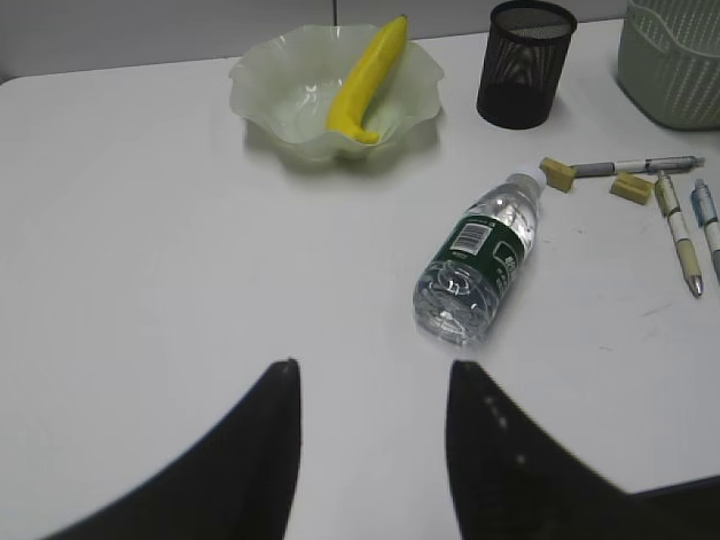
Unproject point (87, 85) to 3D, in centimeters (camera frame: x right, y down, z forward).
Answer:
(-31.2, -21.2, 64.4)

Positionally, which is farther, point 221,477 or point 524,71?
point 524,71

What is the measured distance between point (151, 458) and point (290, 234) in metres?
0.207

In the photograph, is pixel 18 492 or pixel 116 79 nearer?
pixel 18 492

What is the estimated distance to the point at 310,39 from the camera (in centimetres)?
61.5

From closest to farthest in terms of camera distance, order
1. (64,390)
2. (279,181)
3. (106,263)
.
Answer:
(64,390), (106,263), (279,181)

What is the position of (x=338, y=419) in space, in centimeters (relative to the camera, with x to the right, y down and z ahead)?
(-1.4, 9.9, 37.8)

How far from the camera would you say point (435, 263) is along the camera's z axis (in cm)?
40.2

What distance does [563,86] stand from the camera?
634 mm

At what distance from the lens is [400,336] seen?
41.9cm

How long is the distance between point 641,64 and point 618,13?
212mm

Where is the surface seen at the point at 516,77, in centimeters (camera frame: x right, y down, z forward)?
(15.1, -18.7, 54.2)

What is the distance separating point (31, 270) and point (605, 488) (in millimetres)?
491

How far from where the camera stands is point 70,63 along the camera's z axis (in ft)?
2.169

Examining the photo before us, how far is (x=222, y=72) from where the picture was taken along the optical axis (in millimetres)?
661

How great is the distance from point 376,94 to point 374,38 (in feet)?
0.195

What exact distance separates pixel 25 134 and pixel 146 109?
121 mm

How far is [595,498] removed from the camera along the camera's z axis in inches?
2.83

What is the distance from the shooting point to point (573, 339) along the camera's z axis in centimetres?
41.8

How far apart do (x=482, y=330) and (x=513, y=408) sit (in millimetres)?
306

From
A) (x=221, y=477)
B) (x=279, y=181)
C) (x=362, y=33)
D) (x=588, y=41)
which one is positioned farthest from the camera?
(x=588, y=41)

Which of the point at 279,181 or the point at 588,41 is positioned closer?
the point at 279,181

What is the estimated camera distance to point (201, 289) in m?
0.449
